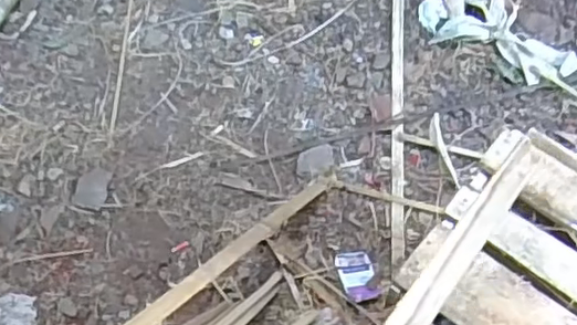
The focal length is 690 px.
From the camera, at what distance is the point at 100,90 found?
1.518 meters

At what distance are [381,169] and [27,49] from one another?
32.47 inches

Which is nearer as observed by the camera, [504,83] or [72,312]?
[72,312]

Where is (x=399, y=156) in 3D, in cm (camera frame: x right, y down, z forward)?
(23.0, -1.1, 141.5)

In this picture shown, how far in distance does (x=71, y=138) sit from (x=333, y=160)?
54.1 cm

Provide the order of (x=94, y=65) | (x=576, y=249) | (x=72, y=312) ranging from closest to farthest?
1. (x=576, y=249)
2. (x=72, y=312)
3. (x=94, y=65)

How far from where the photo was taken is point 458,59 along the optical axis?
155.0 cm

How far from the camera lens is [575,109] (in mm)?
1466

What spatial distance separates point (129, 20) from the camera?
161.4 centimetres

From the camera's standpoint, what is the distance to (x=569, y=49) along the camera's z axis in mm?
1576

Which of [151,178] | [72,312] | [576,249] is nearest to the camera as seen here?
[576,249]

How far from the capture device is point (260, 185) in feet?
4.531

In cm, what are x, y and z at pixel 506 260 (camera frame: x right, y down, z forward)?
(27.5, 12.3, 84.3)

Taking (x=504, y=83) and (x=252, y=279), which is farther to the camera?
(x=504, y=83)

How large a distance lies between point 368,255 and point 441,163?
0.845 ft

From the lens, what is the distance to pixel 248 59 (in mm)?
1550

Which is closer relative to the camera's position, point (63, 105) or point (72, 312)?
point (72, 312)

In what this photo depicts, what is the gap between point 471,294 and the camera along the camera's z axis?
2.668 feet

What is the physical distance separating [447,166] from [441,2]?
0.441m

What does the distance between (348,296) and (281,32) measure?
0.656 m

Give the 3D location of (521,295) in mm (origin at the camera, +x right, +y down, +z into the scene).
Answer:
(285, 163, 816)

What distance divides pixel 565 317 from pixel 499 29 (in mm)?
915

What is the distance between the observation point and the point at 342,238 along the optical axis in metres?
1.317
